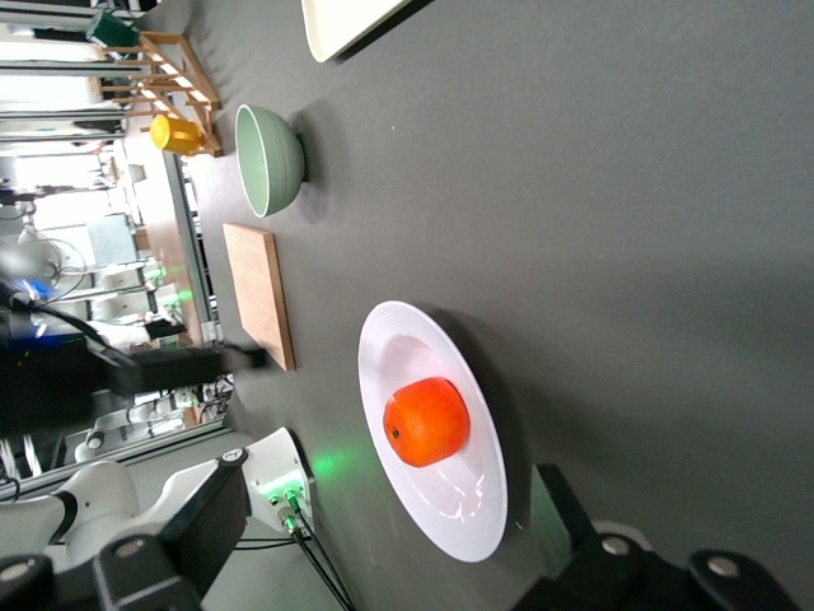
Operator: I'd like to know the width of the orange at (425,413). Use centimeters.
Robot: approx. 6.7 centimeters
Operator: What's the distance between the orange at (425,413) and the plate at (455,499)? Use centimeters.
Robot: approx. 9.8 centimeters
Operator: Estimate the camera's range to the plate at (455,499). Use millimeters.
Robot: approx. 419 millimeters
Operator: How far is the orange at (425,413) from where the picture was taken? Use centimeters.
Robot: approx. 37.5 centimeters
